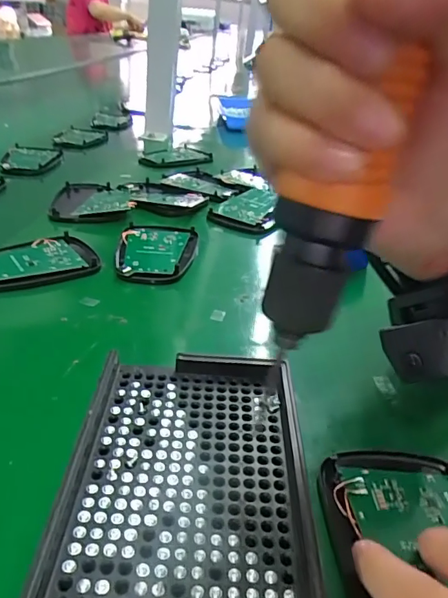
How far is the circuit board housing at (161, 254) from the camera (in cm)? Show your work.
Opposite edges: (115, 254), (196, 254)
Physical size ≈ 6.6 cm
Size in the image = 196 - 115 = 81 px
Focal length ≈ 480 px
Depth = focal length * physical size / size in the image = 480 * 6.6 / 81 = 39.1 cm
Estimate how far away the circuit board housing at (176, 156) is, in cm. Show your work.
Opposite edges: (138, 161), (211, 153)
Physical size ≈ 9.5 cm
Size in the image = sqrt((211 - 138)^2 + (161 - 153)^2) = 73 px
Depth = focal length * physical size / size in the image = 480 * 9.5 / 73 = 62.5 cm
